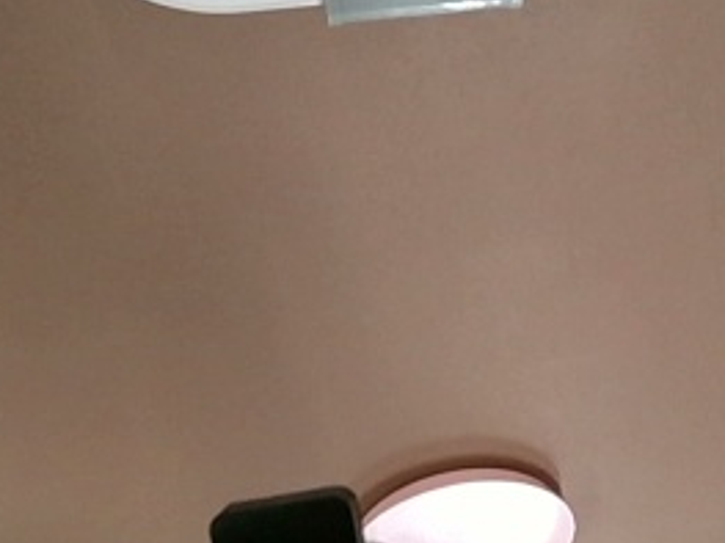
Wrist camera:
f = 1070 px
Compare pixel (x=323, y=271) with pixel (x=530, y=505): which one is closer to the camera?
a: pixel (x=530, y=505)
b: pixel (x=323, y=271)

b

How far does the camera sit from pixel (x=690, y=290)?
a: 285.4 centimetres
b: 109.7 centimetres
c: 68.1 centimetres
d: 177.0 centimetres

c

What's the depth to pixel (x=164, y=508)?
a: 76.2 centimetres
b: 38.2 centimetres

a

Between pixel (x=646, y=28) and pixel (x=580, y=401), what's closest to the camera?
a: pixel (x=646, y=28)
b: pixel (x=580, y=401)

a

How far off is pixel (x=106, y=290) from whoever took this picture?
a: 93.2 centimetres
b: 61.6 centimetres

b

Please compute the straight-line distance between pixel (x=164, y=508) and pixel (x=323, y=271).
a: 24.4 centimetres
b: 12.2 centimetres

a

